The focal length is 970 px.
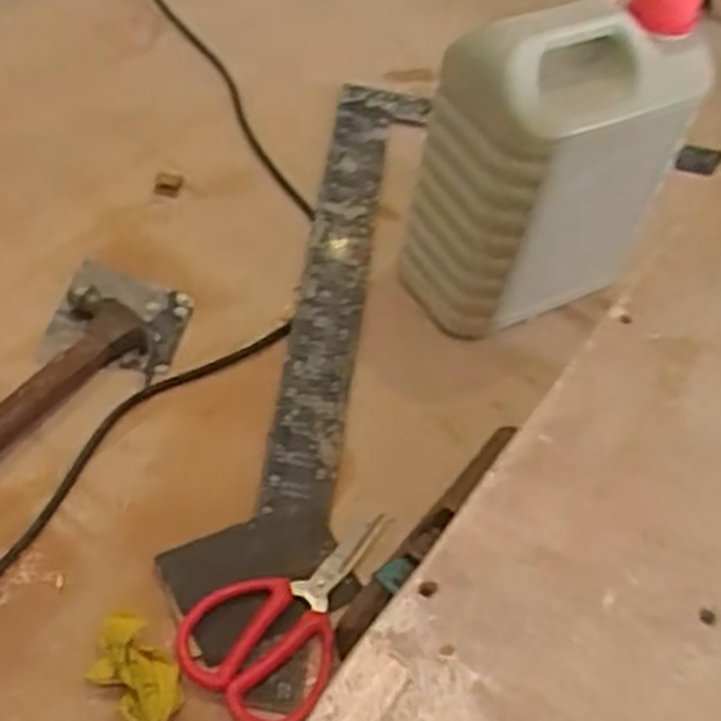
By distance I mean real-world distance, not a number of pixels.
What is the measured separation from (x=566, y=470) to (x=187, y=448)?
34.0 cm

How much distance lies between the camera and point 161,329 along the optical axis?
720 mm

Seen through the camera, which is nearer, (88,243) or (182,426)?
(182,426)

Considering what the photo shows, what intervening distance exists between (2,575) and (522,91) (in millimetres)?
432

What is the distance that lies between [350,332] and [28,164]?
0.32 meters

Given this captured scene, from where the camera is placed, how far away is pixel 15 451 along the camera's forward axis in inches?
24.86

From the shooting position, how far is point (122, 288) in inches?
28.99

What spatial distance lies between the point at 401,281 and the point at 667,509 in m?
0.42

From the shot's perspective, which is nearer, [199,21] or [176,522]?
[176,522]

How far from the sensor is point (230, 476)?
64.5cm

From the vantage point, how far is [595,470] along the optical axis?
38.5 cm

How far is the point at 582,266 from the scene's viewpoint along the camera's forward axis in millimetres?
737

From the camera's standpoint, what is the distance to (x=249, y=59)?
3.837 ft

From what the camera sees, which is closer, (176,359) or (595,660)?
(595,660)

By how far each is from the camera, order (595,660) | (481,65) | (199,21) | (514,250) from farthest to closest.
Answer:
(199,21) > (514,250) > (481,65) > (595,660)

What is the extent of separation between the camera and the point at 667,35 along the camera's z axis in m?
0.66

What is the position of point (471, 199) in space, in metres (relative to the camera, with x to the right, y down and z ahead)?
(0.075, -0.109, 0.676)

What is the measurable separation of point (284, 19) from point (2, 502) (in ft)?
2.47

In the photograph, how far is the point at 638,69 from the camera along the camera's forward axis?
2.121 feet

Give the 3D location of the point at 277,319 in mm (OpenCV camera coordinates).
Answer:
(-64, -31, 742)

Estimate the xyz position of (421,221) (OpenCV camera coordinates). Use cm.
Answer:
(4.4, -10.2, 72.7)

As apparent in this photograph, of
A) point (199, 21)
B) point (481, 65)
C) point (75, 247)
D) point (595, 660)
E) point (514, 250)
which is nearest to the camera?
point (595, 660)

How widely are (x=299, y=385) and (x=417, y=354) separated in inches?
3.80
